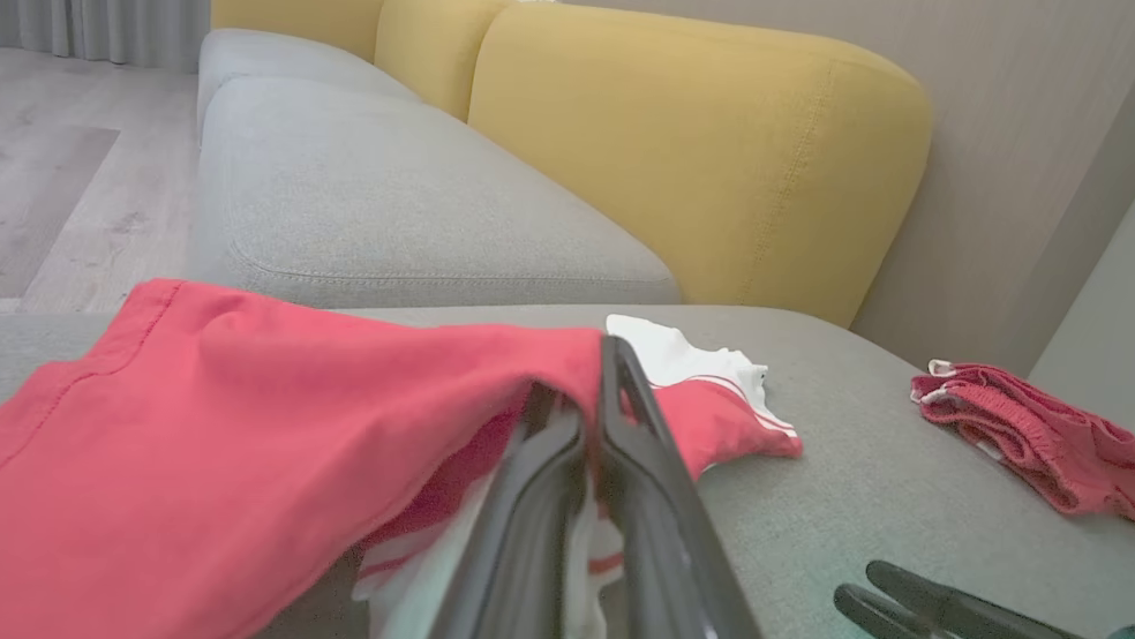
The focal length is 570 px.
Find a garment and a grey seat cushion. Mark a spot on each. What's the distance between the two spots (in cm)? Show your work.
Garment: at (1097, 472), depth ≈ 38.8 cm
Grey seat cushion: at (369, 210), depth ≈ 62.9 cm
Gap across the image ≈ 64.9 cm
Depth gap = 62.9 - 38.8 = 24.1 cm
Straight-line distance = sqrt(gap across the image^2 + depth gap^2) = sqrt(64.9^2 + 24.1^2) = 69.2 cm
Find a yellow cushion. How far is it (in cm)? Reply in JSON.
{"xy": [738, 135], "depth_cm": 75.9}
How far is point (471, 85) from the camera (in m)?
1.621
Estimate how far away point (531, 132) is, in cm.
126.0
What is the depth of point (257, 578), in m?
0.172
